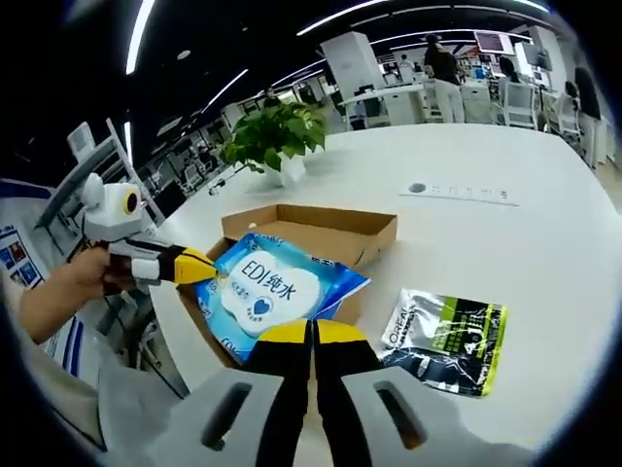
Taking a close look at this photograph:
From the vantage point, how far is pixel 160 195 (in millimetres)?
2124

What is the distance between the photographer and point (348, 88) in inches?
168.78

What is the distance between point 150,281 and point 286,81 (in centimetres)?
670.5

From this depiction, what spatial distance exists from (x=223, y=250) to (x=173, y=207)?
2532 millimetres

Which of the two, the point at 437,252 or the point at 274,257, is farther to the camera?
the point at 437,252

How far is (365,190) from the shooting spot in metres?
0.496

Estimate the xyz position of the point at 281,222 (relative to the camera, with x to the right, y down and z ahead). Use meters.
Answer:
(-0.072, -0.019, 0.477)

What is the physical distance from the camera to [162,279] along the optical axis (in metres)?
0.168

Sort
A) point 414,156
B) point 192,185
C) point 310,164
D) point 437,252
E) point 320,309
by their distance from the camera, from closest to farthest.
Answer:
point 320,309, point 437,252, point 414,156, point 310,164, point 192,185

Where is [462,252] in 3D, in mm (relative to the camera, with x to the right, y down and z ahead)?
(232, 34, 255)

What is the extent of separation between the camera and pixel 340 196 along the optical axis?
0.519 m

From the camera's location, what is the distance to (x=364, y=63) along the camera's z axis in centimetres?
368.4

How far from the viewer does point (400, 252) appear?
0.310 meters

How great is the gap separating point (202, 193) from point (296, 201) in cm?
112.1

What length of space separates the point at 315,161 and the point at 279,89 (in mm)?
6043

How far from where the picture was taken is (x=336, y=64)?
398.7cm

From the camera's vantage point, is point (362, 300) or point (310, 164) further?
point (310, 164)

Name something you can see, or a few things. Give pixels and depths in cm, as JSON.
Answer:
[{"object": "flat strip", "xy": [456, 192], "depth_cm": 35.5}, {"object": "open brown cardboard shoe box", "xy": [327, 226], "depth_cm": 40.1}, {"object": "potted plant", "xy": [278, 136], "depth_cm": 58.4}]
